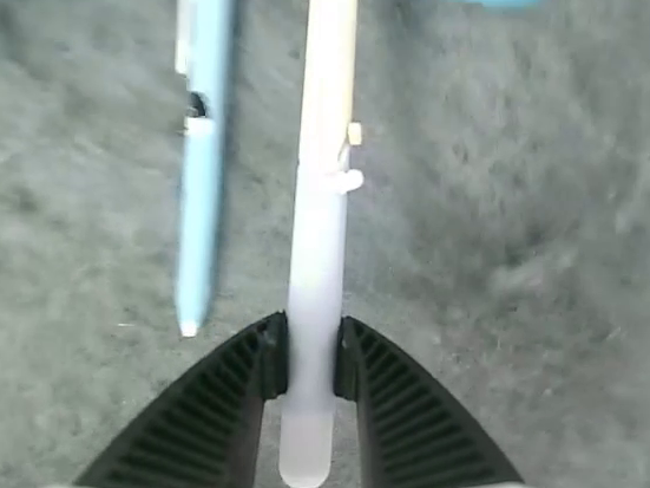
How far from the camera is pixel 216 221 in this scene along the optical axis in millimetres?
185

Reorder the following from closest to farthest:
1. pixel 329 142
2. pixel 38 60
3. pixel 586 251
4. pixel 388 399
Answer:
pixel 388 399, pixel 329 142, pixel 38 60, pixel 586 251

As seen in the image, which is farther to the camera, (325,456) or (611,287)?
(611,287)

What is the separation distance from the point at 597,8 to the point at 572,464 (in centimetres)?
17.4

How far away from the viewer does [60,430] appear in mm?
198

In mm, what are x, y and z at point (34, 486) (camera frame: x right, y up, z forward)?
(-107, -89, 200)

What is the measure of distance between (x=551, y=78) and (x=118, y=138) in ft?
0.499

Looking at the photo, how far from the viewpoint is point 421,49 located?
184 millimetres

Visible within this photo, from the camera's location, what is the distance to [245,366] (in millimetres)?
110

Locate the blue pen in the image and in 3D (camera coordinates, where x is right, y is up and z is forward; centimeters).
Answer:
(203, 118), at (-4.0, 4.1, 17.7)

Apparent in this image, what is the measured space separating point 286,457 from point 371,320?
0.246 feet

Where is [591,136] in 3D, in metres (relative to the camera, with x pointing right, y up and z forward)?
(0.098, 0.039, 0.192)

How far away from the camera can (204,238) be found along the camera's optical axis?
183 millimetres

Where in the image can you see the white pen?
(319, 200)

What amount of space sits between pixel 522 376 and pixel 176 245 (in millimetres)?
139

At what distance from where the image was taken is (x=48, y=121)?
0.180 meters

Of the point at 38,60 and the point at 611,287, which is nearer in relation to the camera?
the point at 38,60

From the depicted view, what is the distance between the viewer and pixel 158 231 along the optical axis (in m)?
0.189

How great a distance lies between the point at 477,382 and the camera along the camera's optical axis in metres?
0.203
